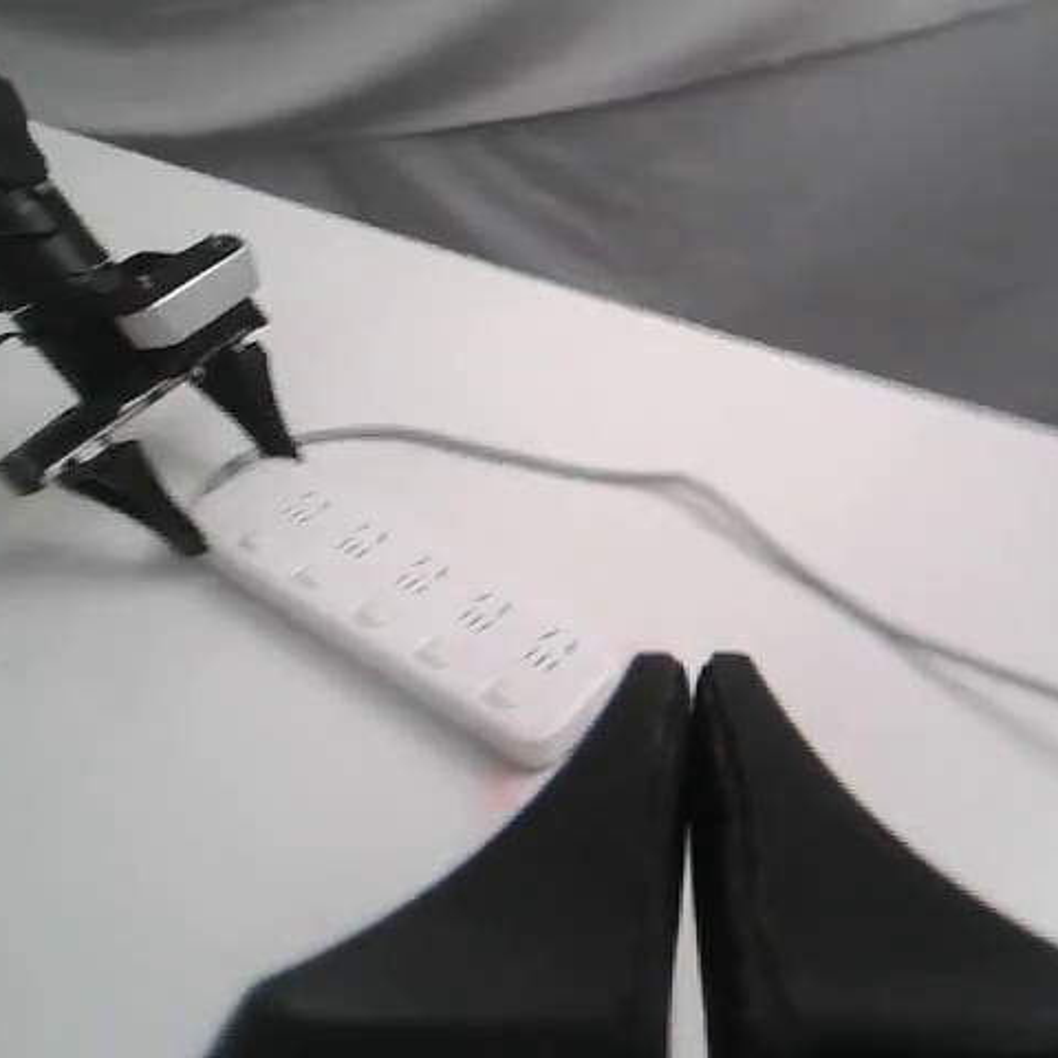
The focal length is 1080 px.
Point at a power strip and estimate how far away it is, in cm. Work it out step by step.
Pixel: (505, 666)
Endpoints: (365, 662), (440, 543)
Apparent size = √((440 − 365)² + (662 − 543)²) = 141 px
Actual size ≈ 7.4 cm
Distance = focal length × actual size / apparent size = 1080 × 7.4 / 141 = 56.7 cm
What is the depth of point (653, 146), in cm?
132.9
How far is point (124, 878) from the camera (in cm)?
46.8
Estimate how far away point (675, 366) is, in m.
0.753
